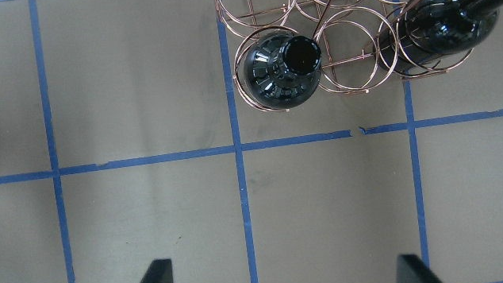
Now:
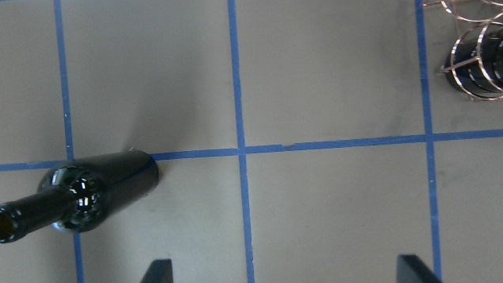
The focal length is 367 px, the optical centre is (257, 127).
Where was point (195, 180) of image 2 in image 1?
[10, 205]
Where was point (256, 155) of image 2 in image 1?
[71, 176]
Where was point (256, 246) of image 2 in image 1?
[77, 266]
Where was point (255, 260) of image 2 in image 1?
[77, 281]
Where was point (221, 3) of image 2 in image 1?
[25, 24]
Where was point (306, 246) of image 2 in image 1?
[127, 262]
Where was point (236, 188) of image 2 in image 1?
[53, 211]
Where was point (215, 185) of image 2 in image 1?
[31, 209]
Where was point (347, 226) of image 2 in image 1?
[166, 239]
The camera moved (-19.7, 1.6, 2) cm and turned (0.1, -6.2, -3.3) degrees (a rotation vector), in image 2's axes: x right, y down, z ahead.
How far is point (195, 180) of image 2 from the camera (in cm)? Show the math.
In image 1: (10, 205)
Lens distortion: small
With the camera's turn undone = (10, 205) rotated by (-0.1, 6.2, 3.3) degrees = (60, 188)
Parallax in x = 60 − 195 = -135 px
Pixels from centre = 60 − 257 = -197 px
Depth = (focal length × move right − pixels from centre × move ahead) / parallax = (367 × (-19.7) − (-197) × 2) / (-135) = (-7229.9 − (-394)) / (-135) = -6835.9 / (-135) = 50.6 cm
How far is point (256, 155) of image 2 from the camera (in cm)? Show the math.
In image 1: (71, 176)
Lens distortion: small
With the camera's turn undone = (71, 176) rotated by (-0.1, 6.2, 3.3) degrees = (116, 165)
Parallax in x = 116 − 256 = -140 px
Pixels from centre = 116 − 257 = -141 px
Depth = (focal length × move right − pixels from centre × move ahead) / parallax = (367 × (-19.7) − (-141) × 2) / (-140) = (-7229.9 − (-282)) / (-140) = -6947.9 / (-140) = 49.6 cm
